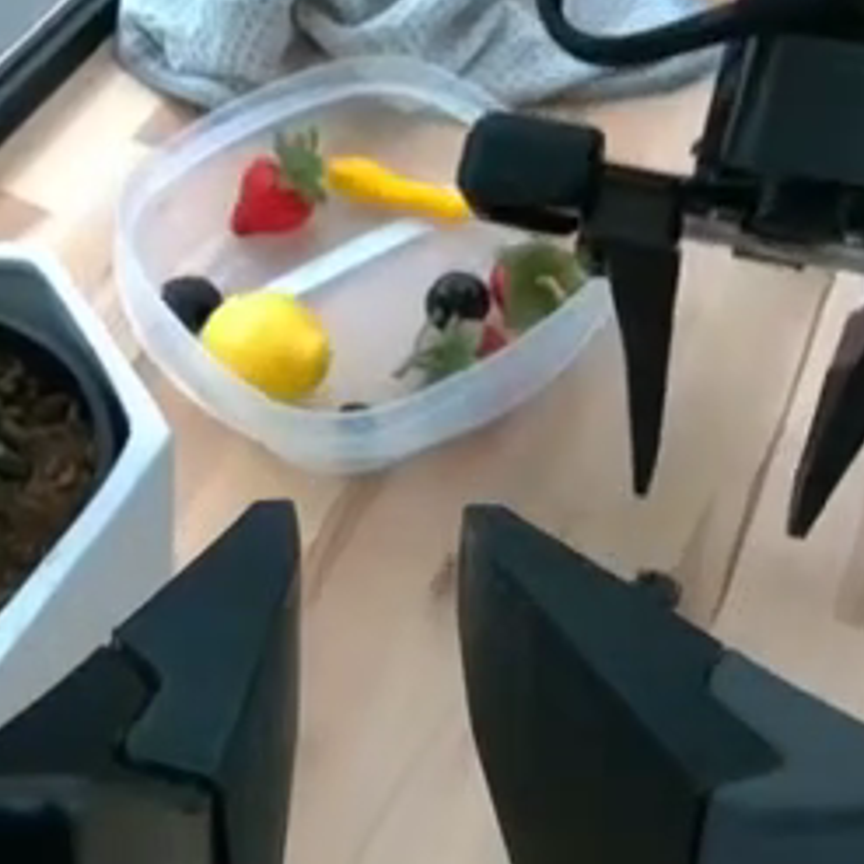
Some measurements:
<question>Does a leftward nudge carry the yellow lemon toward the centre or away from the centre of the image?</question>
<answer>Away from the centre.</answer>
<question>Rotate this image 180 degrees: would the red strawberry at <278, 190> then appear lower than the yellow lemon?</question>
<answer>Yes.</answer>
